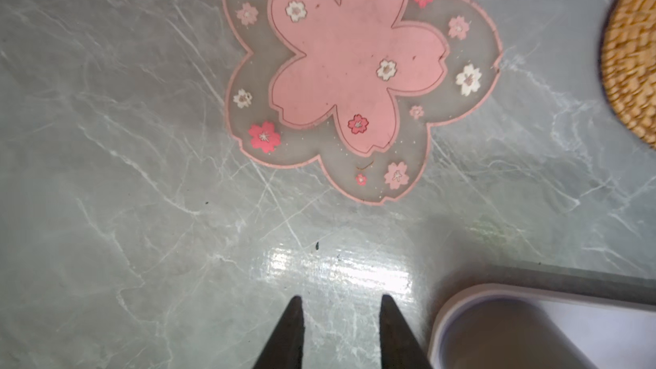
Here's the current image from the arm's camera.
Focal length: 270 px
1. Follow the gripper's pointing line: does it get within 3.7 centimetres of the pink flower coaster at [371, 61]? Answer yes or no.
no
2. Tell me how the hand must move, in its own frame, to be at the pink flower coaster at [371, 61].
1.8 centimetres right, 6.7 centimetres up, 9.3 centimetres forward
